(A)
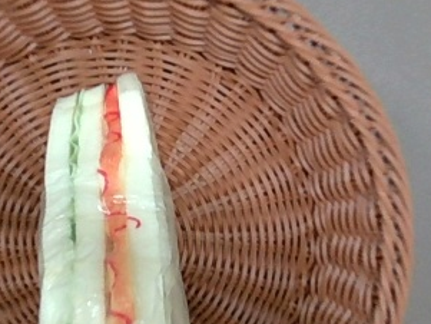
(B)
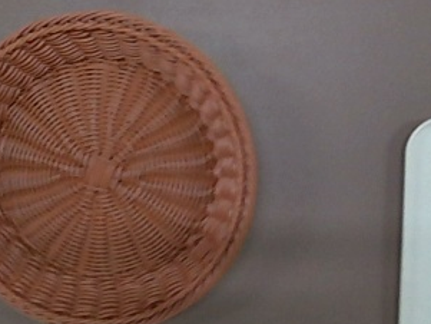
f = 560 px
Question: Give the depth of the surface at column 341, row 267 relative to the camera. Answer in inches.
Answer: That's 22.1 in.

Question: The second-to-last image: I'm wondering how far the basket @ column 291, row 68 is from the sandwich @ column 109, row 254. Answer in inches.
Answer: I get 5.0 in.

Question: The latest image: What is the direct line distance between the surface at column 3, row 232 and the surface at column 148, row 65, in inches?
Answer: Around 8.6 in.

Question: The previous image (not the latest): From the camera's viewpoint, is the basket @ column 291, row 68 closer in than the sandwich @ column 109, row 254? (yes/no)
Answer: no

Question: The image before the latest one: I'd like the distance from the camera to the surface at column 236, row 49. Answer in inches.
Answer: I'd estimate 11.3 in.

